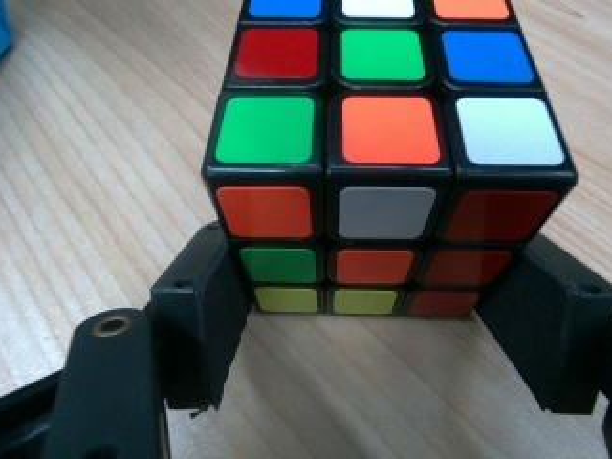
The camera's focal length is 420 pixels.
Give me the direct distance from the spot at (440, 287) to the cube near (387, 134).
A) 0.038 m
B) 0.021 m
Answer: A)
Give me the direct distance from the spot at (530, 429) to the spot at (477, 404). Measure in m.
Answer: 0.013 m
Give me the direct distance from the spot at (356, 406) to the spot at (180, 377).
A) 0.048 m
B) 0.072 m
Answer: A)
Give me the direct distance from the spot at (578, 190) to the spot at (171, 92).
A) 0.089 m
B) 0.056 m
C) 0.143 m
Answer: C)
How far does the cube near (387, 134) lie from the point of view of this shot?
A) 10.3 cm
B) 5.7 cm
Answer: B)
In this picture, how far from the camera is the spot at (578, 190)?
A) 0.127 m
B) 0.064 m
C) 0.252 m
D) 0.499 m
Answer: A)
